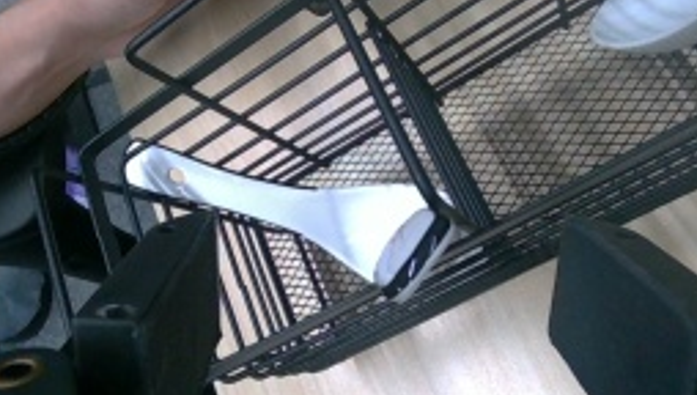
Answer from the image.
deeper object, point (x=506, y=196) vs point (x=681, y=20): Point (x=506, y=196)
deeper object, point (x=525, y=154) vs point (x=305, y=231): Point (x=525, y=154)
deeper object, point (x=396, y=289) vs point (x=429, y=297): Point (x=429, y=297)
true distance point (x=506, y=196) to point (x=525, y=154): 1.9 cm
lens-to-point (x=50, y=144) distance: 34.3 cm
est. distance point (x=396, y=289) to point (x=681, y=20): 13.7 cm
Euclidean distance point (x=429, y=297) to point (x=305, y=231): 5.0 cm
